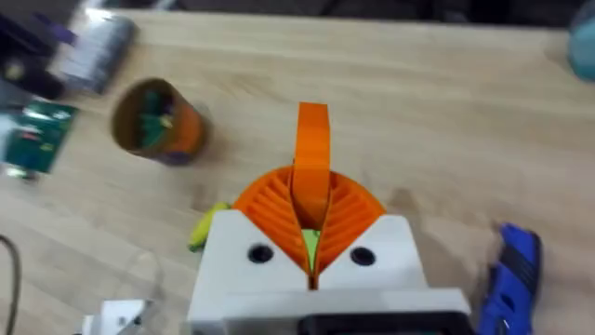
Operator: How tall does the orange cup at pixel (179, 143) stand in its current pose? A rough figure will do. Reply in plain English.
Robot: As it sits, the orange cup at pixel (179, 143) is 0.10 m tall.
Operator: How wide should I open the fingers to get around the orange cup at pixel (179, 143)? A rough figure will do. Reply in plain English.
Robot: The real-world width of the orange cup at pixel (179, 143) is close to 0.17 m.
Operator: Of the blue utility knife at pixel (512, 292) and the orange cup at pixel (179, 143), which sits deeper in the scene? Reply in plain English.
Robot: Between the blue utility knife at pixel (512, 292) and the orange cup at pixel (179, 143), the more distant from the lens is the orange cup.
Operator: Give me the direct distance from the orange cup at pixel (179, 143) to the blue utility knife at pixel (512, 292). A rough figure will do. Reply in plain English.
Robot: In the real scene, the orange cup at pixel (179, 143) and the blue utility knife at pixel (512, 292) are separated by 0.53 m, point to point.
